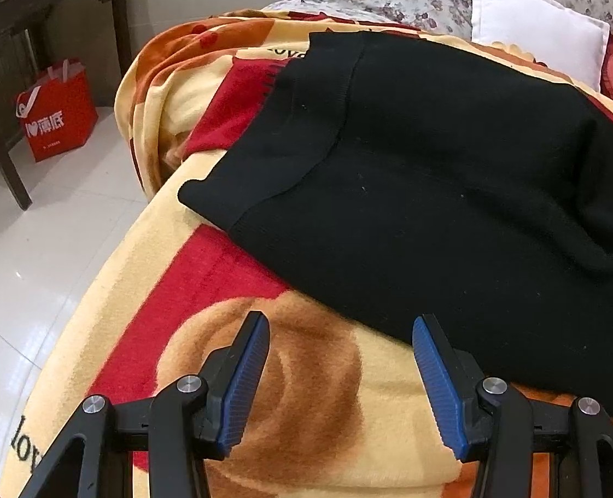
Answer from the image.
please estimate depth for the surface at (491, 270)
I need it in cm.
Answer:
17.9 cm.
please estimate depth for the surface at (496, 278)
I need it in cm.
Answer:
17.6 cm.
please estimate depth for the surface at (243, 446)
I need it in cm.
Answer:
13.2 cm.
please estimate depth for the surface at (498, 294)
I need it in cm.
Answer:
17.0 cm.
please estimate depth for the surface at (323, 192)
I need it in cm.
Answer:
21.9 cm.
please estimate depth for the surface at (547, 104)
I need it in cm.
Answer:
19.5 cm.
